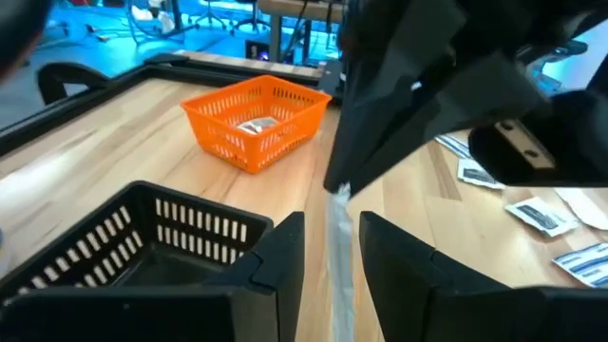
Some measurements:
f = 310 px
7.1 cm of clearance, enough for the orange basket located at (264, 96)? Reply YES or NO.
Answer: NO
Guess how far the small white packet located at (554, 221) is from the lens. Give it in cm.
Answer: 32.3 cm
Estimate the distance that separates the small white packet located at (554, 221) and the orange basket located at (264, 96). Give it in cm.
Answer: 38.7 cm
Looking at this photo, what's the depth of the orange basket located at (264, 96) (cm)?
Answer: 45.3 cm
